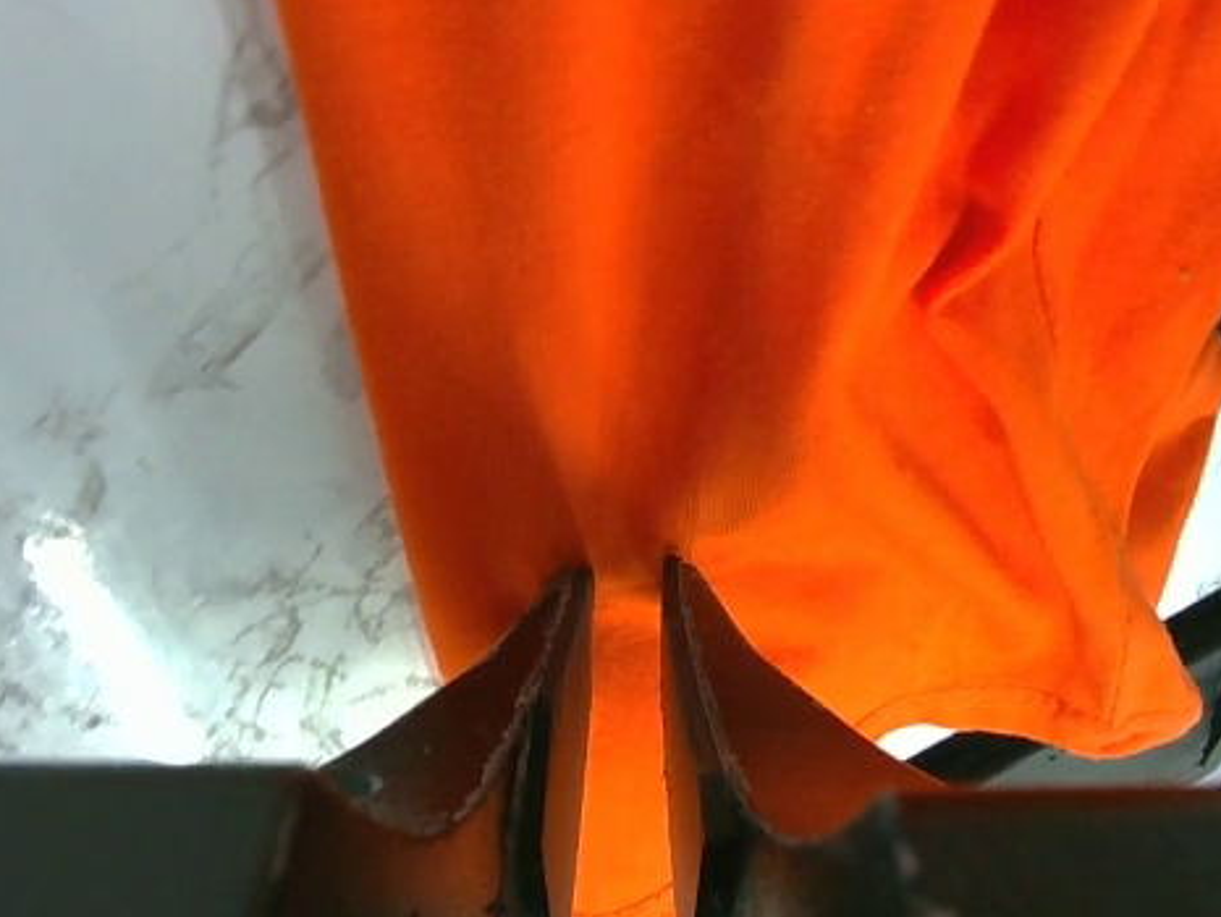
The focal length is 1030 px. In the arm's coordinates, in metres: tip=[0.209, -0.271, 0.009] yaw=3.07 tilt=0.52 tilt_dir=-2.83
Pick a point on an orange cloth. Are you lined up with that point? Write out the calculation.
Orange cloth: pixel (619, 692)
Going straight down, the gripper lands at: (616, 588)
Offset right in the image ≈ -0.002 m
Offset up in the image ≈ -0.016 m
Image right, in the arm's axes = (cos(yaw), sin(yaw)) = (cos(3.07), sin(3.07)) = (-0.997, 0.072)
Image up, in the arm's axes = (-sin(yaw), cos(yaw)) = (-0.072, -0.997)
Move = offset right * image right + offset up * image up = -0.002 * (-0.997, 0.072) + (-0.016) * (-0.072, -0.997) = (0.003, 0.016) m
Goal = tip + move = (0.209, -0.271) + (0.003, 0.016) = (0.212, -0.255) m
Length of the move = sqrt(0.003^2 + 0.016^2) = 0.016 m
Lined up (within 0.02 m)? 0.016 < 0.02, so yes
